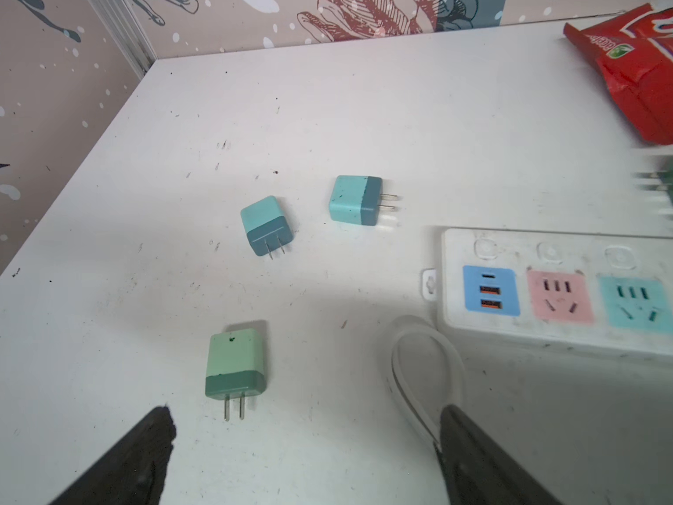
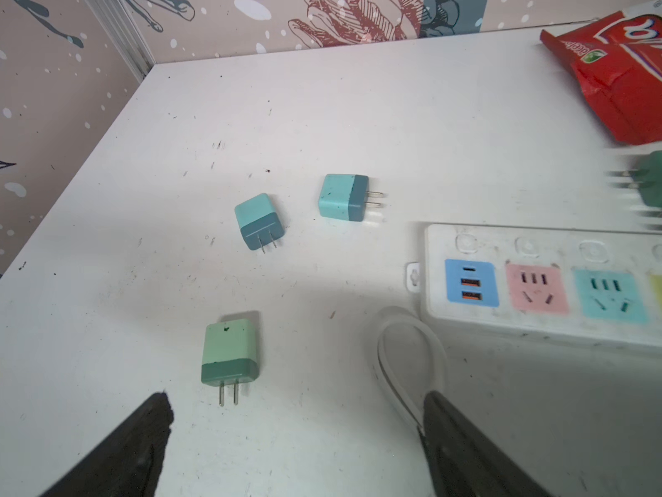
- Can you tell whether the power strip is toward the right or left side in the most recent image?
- right
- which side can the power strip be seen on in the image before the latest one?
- right
